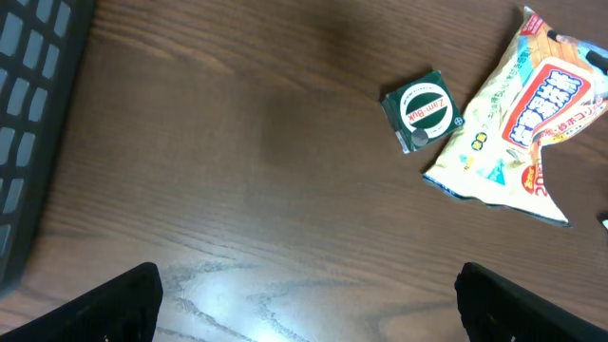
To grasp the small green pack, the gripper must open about 3 inches.
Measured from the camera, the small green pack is 12 inches away.
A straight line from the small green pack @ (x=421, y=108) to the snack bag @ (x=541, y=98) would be 4 inches long.
